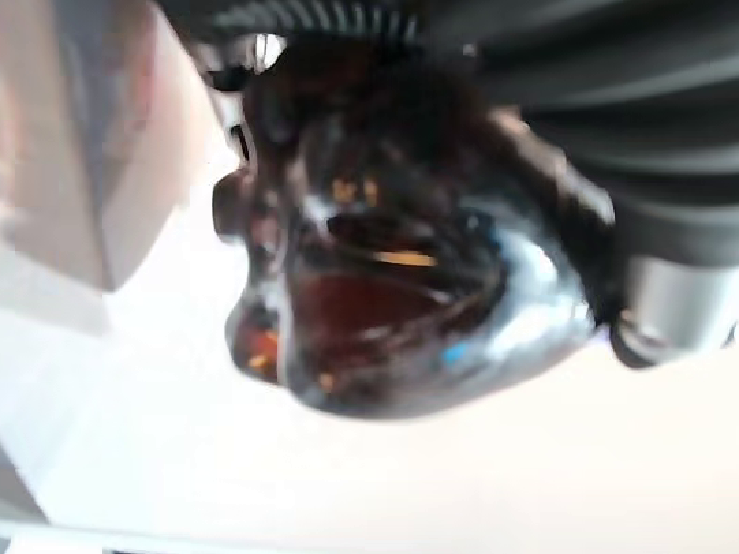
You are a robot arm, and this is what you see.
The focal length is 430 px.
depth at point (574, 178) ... 8.0 centimeters
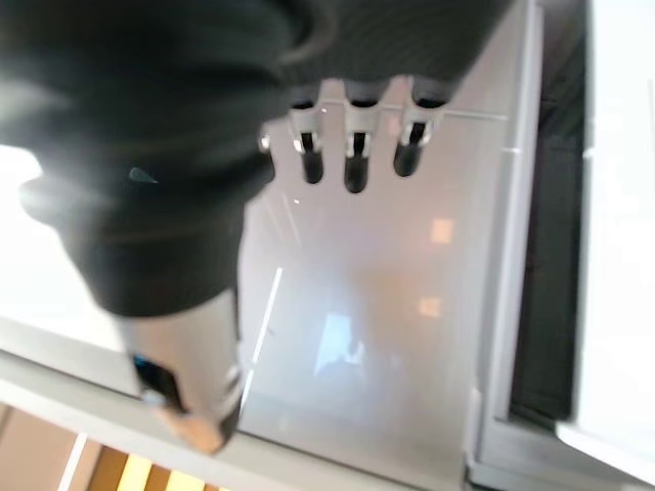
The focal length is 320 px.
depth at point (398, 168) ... 18.7 centimeters
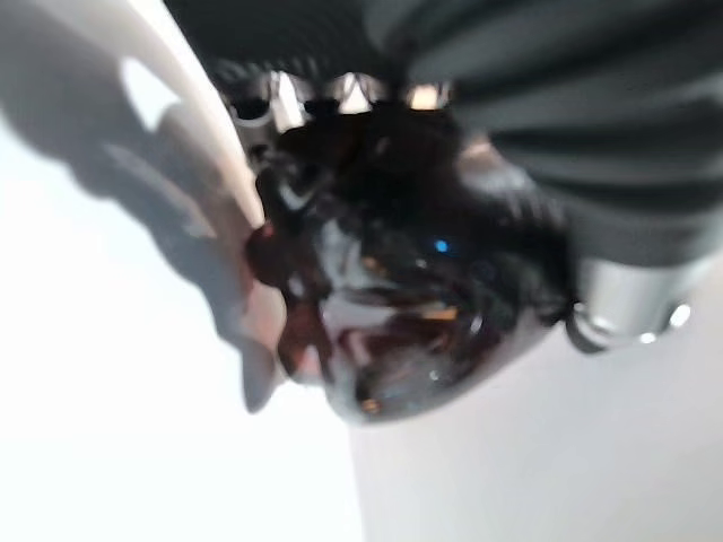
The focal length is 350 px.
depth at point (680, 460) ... 14.4 centimeters
